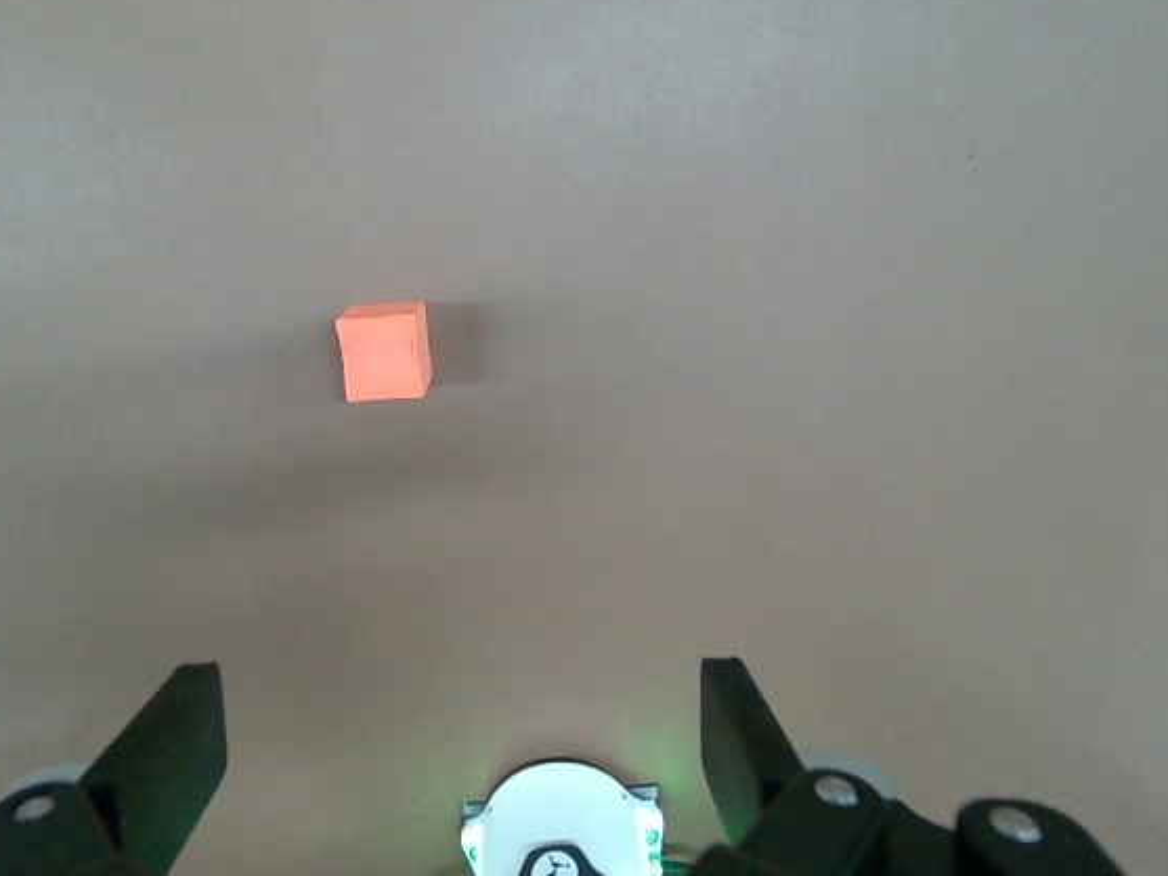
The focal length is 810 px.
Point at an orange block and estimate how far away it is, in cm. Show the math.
Location: (382, 336)
Edges: (379, 305), (389, 399)
Size in the image = sqrt((389 - 379)**2 + (399 - 305)**2) = 95 px
True size ~ 7.0 cm
Depth = focal length * true size / size in the image = 810 * 7.0 / 95 = 59.7 cm
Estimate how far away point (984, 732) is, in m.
0.731
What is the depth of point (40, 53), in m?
0.609
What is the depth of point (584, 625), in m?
0.719
